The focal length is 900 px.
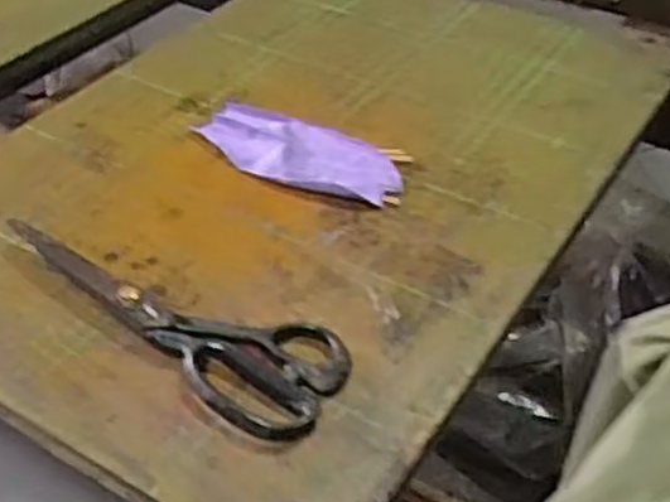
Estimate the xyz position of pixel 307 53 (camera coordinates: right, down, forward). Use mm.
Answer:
(-25, -176, 799)

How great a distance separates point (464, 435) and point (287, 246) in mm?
752

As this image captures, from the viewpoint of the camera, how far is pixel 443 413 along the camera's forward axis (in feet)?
1.578

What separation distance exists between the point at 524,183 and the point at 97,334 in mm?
318

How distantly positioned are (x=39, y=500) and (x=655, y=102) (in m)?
1.207

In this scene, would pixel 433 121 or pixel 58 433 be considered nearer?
pixel 58 433

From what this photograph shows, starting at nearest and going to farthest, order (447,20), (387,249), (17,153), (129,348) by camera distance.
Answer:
(129,348) → (387,249) → (17,153) → (447,20)

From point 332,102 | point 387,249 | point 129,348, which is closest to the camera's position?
point 129,348

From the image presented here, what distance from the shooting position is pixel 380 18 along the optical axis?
85.8 cm

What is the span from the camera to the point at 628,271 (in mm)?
1330

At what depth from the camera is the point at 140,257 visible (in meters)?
0.577

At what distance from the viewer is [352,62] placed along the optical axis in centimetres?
78.7

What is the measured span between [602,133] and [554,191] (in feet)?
0.312

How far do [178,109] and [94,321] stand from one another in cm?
25.3

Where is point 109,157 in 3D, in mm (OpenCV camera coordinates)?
(-168, -70, 663)

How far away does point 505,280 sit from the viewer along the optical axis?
565 mm

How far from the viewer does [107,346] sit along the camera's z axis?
507mm

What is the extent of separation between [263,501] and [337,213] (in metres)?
0.232

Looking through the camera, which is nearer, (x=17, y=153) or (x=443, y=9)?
(x=17, y=153)

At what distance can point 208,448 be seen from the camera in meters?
0.459

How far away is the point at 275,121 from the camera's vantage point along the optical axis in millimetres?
696

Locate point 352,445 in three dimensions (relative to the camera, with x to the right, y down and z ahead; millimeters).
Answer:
(9, 100, 462)

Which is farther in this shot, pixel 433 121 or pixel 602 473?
pixel 433 121
